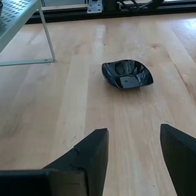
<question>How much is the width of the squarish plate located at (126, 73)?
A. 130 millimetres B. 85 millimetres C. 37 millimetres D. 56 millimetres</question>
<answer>B</answer>
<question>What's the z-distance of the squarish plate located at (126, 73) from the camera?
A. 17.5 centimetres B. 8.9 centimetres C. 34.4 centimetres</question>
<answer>C</answer>
